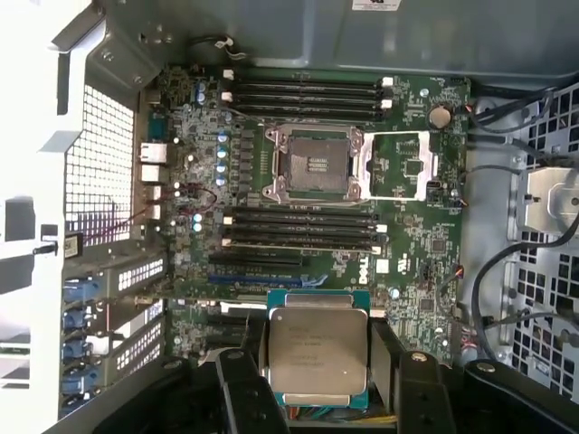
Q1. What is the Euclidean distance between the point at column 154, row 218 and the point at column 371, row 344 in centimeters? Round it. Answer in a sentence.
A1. It comes to 25 cm.

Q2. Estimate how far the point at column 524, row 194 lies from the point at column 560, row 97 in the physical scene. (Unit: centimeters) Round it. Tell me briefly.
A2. Just about 11 cm.

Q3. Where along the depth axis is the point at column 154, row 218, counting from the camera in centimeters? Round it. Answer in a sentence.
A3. It's about 33 cm away.

